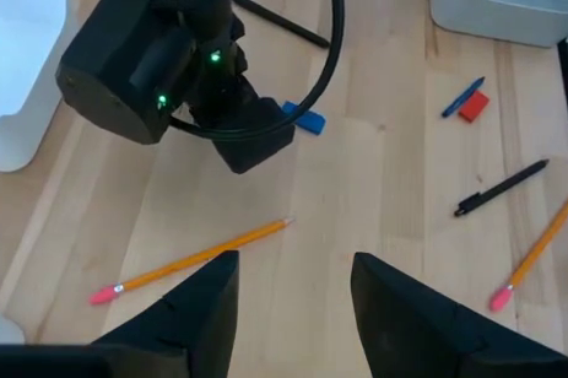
How far must I push the gripper forward so the fingertips line up with the orange pencil at column 501, row 297 (m)? Just the number.

0.233

What's the sideways correction so the jaws line up with the orange pencil at column 501, row 297 (m)? Just the number. Positive means right.

0.222

